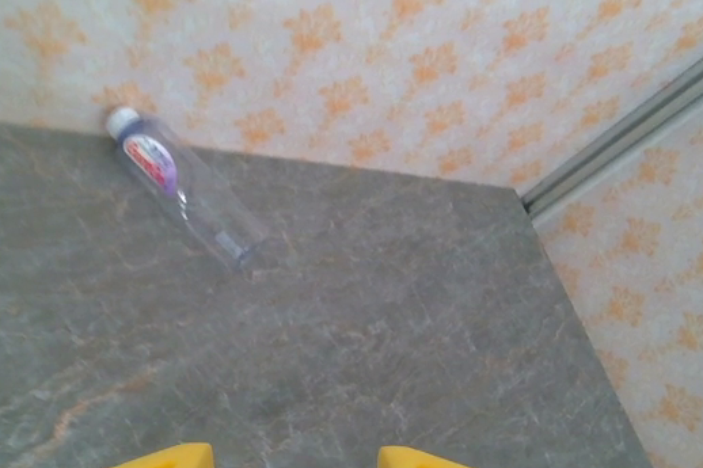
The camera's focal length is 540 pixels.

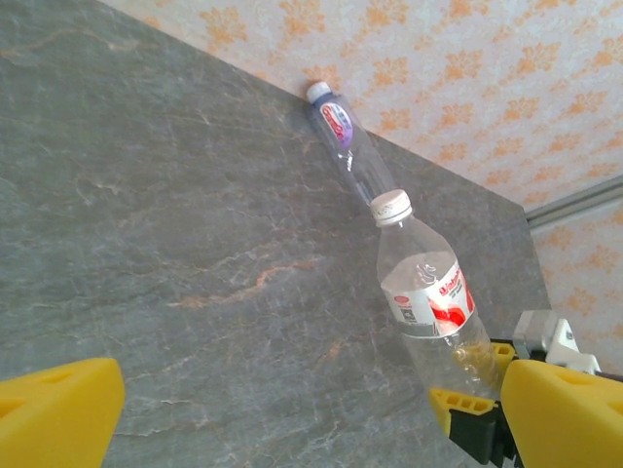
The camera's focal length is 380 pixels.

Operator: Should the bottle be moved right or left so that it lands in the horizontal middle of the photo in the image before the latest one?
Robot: right
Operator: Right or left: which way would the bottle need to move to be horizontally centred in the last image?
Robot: left
